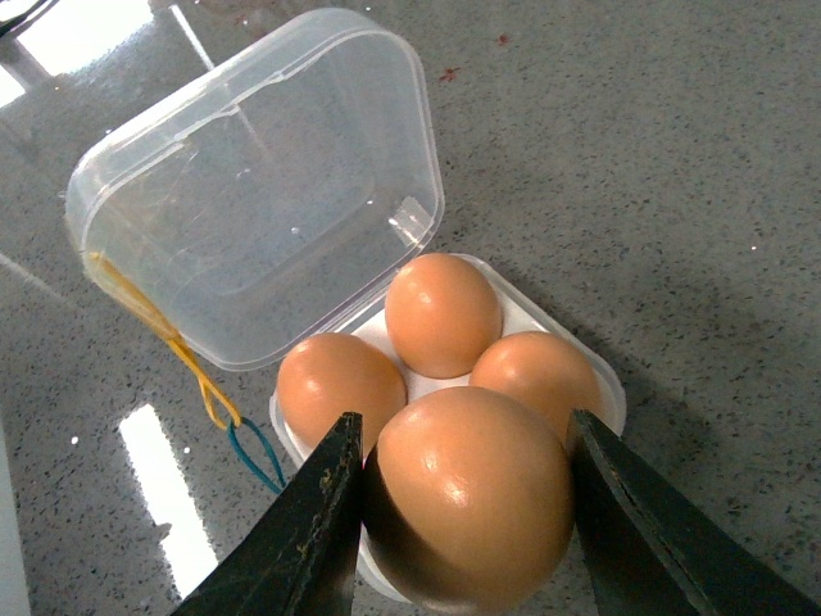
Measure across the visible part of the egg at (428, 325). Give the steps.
Real size: about 4.0 cm
Endpoints: (399, 355), (481, 274)
Size in pixels = sqrt((481 - 399)^2 + (355 - 274)^2) = 115 px
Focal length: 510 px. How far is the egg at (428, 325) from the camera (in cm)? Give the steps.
Depth = focal length * real size / size in pixels = 510 * 4.0 / 115 = 17.7 cm
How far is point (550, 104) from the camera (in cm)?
29.6
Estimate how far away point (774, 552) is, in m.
0.154
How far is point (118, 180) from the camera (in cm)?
11.0
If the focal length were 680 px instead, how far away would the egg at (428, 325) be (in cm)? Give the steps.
Depth = focal length * real size / size in pixels = 680 * 4.0 / 115 = 23.7 cm
